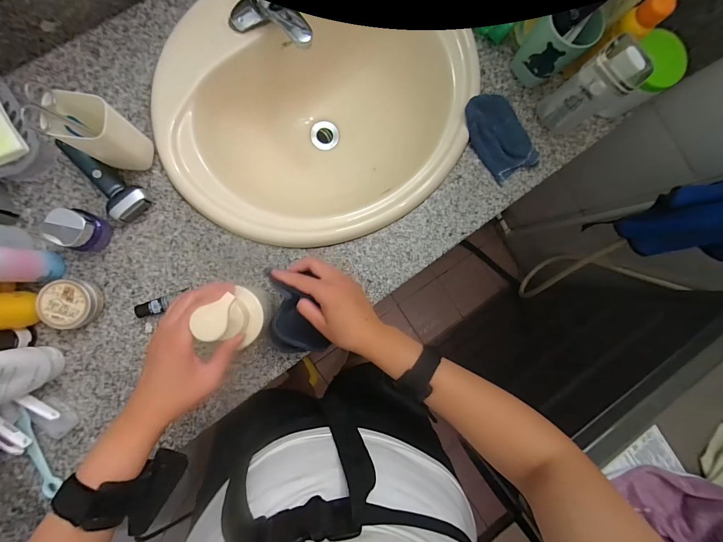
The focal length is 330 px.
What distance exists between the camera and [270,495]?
323 mm

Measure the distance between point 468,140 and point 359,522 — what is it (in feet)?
1.772

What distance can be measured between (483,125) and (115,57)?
580mm

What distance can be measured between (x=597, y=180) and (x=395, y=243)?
716mm

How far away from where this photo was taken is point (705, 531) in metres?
0.512

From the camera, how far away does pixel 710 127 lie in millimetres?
650

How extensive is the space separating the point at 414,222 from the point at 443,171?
0.320 ft

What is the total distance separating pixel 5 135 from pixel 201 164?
0.240 m

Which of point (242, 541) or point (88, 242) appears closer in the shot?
point (242, 541)

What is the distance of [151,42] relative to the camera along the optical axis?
0.513 metres

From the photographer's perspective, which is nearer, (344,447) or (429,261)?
(344,447)

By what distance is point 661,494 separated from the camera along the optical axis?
1.759 feet

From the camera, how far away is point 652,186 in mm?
756

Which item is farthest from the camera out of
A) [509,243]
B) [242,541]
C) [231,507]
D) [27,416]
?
[509,243]

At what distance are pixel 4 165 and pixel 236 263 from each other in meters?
0.323

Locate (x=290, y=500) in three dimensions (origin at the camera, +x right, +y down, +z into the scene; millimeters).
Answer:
(-67, 216, 315)

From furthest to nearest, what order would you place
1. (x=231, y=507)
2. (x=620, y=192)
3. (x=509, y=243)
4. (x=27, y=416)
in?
(x=509, y=243) > (x=620, y=192) > (x=27, y=416) > (x=231, y=507)

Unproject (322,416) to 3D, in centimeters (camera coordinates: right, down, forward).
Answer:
(-5.0, 18.7, 43.0)

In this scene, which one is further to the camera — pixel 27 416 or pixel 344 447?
pixel 27 416

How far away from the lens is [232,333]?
36.5 centimetres

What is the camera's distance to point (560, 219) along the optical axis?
1036 mm

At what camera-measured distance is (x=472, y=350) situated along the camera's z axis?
3.617 feet

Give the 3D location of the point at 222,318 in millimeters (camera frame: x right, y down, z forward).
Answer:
(-136, 47, 327)
